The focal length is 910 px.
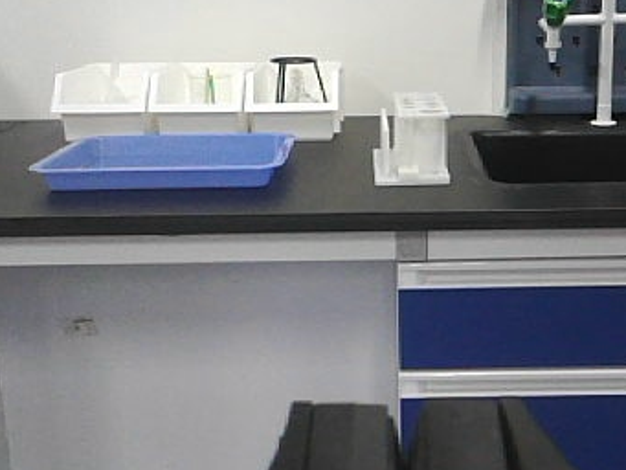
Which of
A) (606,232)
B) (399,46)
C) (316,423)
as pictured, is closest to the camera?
(316,423)

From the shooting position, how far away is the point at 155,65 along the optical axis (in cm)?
174.5

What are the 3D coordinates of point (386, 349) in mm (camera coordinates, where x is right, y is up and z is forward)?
(123, -192, 1516)

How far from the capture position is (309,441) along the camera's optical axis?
4.05 inches

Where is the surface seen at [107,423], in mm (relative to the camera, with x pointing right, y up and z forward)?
(-342, -318, 1599)

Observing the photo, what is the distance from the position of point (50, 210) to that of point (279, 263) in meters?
0.44

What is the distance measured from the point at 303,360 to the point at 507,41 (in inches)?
27.69

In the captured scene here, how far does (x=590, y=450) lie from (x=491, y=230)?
0.33 metres

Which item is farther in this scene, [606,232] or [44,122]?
[44,122]

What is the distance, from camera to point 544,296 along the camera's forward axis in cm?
110.0

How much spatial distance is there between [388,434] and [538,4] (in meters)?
1.66

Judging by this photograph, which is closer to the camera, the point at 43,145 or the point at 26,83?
the point at 43,145

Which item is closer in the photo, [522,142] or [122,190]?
[122,190]

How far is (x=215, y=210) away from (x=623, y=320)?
0.51 m

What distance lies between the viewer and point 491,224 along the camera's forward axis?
1.06 metres

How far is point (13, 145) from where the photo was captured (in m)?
1.56

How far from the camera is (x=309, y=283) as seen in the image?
149.9 cm

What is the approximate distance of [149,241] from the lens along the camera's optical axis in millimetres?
1113

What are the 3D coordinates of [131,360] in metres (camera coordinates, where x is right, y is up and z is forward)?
(-0.297, -0.209, 1.563)

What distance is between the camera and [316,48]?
1753 mm

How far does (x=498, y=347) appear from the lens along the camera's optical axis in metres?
1.12

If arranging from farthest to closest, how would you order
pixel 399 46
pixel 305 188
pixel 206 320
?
pixel 399 46 → pixel 206 320 → pixel 305 188

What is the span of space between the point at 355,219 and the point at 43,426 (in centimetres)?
80.7
